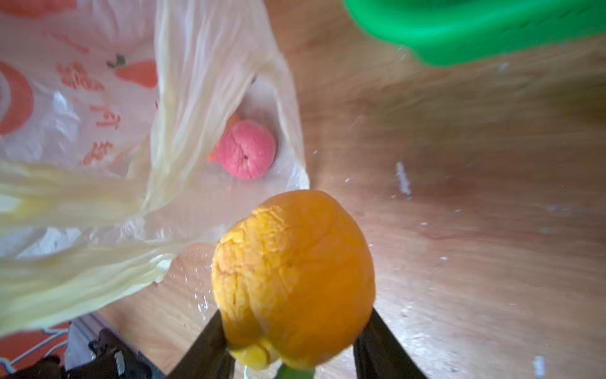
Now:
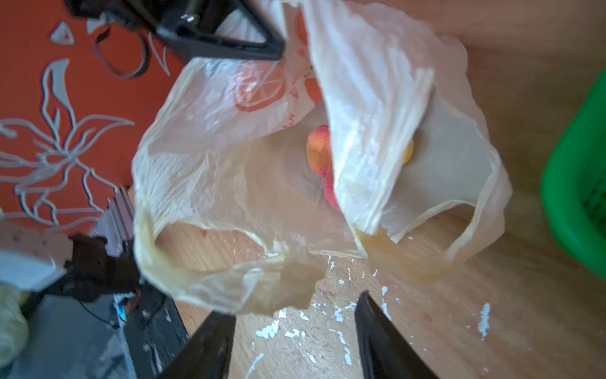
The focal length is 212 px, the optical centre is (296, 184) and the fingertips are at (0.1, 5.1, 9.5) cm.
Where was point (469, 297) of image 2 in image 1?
[382, 167]
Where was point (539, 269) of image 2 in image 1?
[423, 99]
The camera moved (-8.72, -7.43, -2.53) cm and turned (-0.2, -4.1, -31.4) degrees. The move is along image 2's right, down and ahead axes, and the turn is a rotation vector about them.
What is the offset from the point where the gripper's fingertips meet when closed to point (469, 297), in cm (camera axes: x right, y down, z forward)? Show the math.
In image 1: (382, 167)
Lens distortion: small, but non-square pixels can throw off triangulation
Depth by eye ~ 21.6 cm
Right of the camera ~ 17.7 cm
Down from the camera ~ 10.7 cm
From the fingertips = (right, down, depth) - fingertips = (17.7, 10.7, 21.6) - (0.1, 5.1, 9.5) = (17.6, 5.6, 12.1) cm
If I closed now, would that point be between the fingertips? no
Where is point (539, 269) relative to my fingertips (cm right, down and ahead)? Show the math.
In image 1: (423, 99)
Lens distortion: small, but non-square pixels can throw off triangulation
Depth by eye ~ 20.2 cm
Right of the camera ~ 23.2 cm
Down from the camera ~ 7.5 cm
From the fingertips = (right, down, depth) - fingertips = (23.2, 7.5, 20.2) - (0.1, 5.1, 9.5) = (23.1, 2.4, 10.7) cm
If I closed now, would that point be between the fingertips? no
